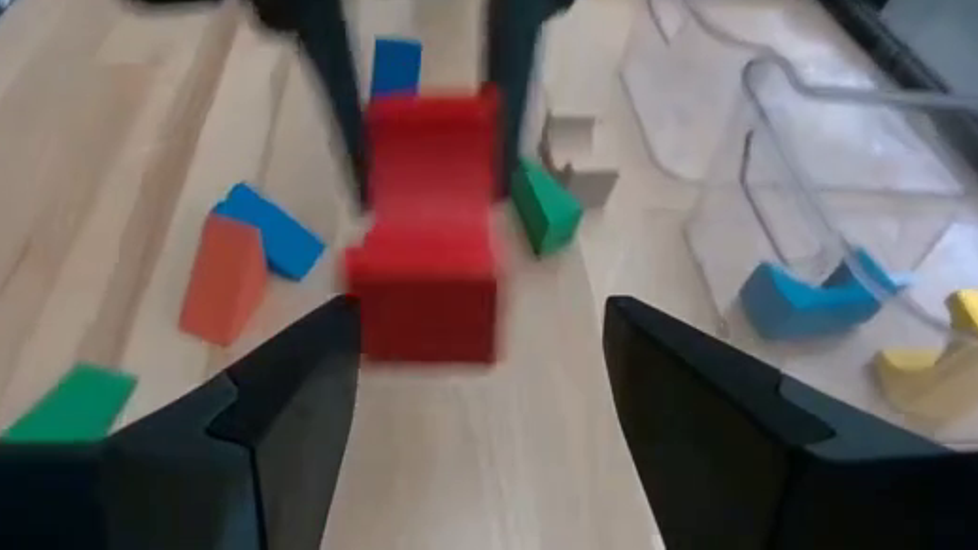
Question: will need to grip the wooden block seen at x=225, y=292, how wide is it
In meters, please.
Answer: It's about 0.03m across.

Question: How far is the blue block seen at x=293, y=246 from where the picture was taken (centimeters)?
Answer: Around 33cm.

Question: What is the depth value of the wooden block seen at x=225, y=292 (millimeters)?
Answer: About 295mm from the camera.

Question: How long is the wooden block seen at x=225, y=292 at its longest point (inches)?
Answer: About 2in, I think.

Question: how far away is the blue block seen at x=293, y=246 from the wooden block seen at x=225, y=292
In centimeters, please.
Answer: Approximately 5cm.

